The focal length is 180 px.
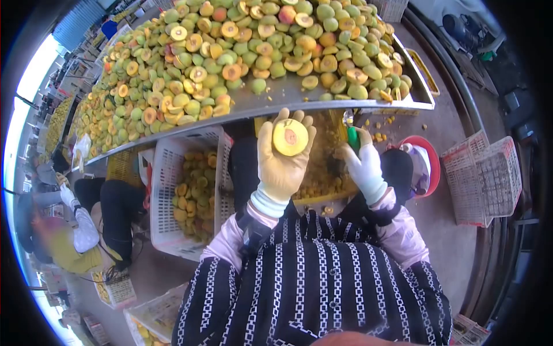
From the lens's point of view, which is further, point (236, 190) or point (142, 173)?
point (142, 173)

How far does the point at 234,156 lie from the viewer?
0.47m

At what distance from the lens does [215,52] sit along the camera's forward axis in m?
0.45

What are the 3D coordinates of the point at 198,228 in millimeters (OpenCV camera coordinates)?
(-381, 273, 800)

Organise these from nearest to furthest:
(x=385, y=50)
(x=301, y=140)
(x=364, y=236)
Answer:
(x=301, y=140) → (x=364, y=236) → (x=385, y=50)

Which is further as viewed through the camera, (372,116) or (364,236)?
(372,116)

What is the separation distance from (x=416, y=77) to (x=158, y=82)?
97.3 centimetres

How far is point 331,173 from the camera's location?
71.3cm

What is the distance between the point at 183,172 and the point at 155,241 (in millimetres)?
403

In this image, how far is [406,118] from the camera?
0.85 m

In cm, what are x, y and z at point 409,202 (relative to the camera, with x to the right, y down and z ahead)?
(75.0, 16.1, 75.8)

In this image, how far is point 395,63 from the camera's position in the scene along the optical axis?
457 mm

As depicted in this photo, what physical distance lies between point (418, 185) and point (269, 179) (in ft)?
2.00

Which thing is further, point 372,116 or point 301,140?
point 372,116

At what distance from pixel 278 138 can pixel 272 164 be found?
4.4 cm

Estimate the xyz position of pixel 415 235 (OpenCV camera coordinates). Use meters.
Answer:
(0.275, 0.120, 0.248)

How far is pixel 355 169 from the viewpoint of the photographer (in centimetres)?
29.6

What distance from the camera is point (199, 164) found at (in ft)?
2.89

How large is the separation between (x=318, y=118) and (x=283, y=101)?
0.38 m

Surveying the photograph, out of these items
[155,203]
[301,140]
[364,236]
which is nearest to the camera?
[301,140]

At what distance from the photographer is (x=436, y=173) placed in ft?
1.71

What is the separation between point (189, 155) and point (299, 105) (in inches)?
27.83

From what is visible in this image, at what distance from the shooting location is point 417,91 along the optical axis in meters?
0.44
